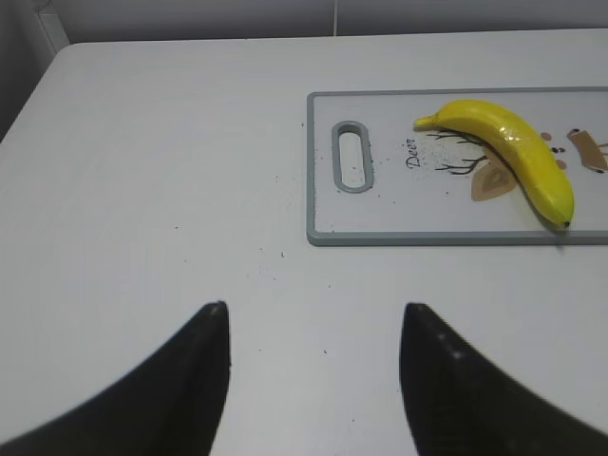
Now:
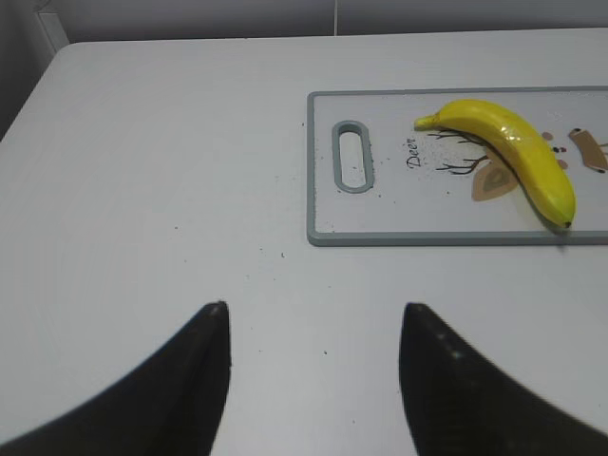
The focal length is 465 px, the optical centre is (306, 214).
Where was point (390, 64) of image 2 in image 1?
[390, 64]
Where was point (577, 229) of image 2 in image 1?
[576, 229]
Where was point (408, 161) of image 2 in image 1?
[408, 162]
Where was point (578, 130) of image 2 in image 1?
[576, 131]
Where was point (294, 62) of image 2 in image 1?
[294, 62]
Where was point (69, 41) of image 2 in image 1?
[70, 41]
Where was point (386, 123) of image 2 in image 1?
[385, 123]
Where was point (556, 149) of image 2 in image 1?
[555, 149]
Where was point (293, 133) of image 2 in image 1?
[292, 133]
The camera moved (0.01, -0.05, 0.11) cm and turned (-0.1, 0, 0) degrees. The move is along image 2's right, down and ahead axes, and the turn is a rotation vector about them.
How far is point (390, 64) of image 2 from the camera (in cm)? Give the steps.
In image 1: (390, 64)
Lens distortion: small
With the camera's turn undone = (390, 64) rotated by (0.1, 0, 0) degrees = (390, 63)
Disparity in y = 63 - 64 = -1 px, too small to triangulate
Depth by eye: about 59.8 cm
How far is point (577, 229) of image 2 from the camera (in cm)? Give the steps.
In image 1: (576, 229)
Lens distortion: small
With the camera's turn undone = (576, 229) rotated by (0.1, 0, 0) degrees = (576, 228)
Disparity in x = 576 - 577 = -1 px, too small to triangulate
Depth by eye: about 41.4 cm
